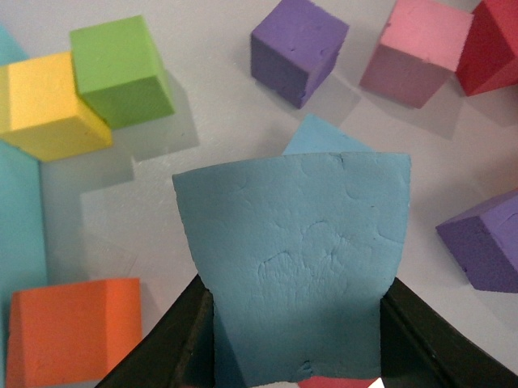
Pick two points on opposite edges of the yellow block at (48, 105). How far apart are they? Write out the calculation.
Real span ~ 8.2 cm
Edges: (38, 58), (61, 159)
Span in pixels = sqrt((61 - 38)**2 + (159 - 58)**2) = 104 px
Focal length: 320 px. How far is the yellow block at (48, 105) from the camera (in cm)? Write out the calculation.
Depth = focal length * real span / span in pixels = 320 * 8.2 / 104 = 25.2 cm
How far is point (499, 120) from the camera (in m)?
0.306
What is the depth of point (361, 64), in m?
0.320
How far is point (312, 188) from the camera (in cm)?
8.4
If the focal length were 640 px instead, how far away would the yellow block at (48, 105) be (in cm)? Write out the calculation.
Depth = focal length * real span / span in pixels = 640 * 8.2 / 104 = 50.5 cm
